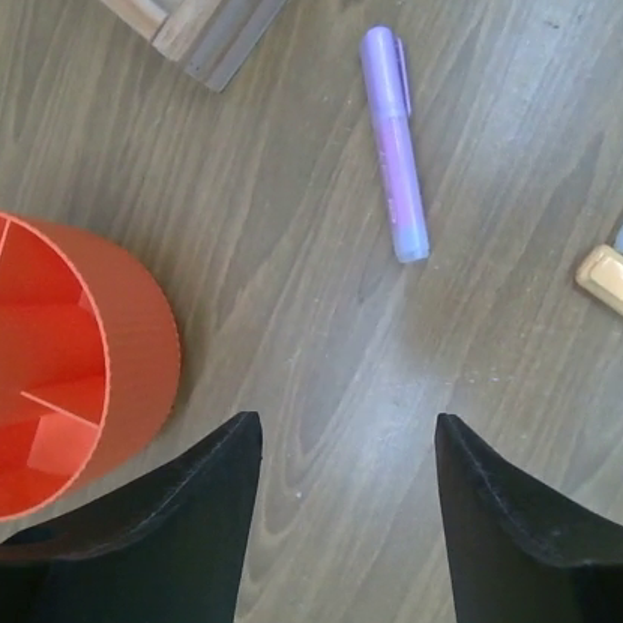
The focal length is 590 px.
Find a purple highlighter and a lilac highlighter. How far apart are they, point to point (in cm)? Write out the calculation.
Purple highlighter: pixel (383, 51), depth ≈ 29.3 cm
Lilac highlighter: pixel (610, 276), depth ≈ 29.2 cm
Difference in the image plane ≈ 16.0 cm
Depth difference = 29.3 − 29.2 = 0.1 cm
Straight-line distance = √(difference in the image plane² + depth difference²) = √(16.0² + 0.1²) = 16.0 cm
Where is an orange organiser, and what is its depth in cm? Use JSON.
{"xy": [35, 361], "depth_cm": 27.7}
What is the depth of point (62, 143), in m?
0.351
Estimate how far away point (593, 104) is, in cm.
29.8
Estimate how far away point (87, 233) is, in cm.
31.3
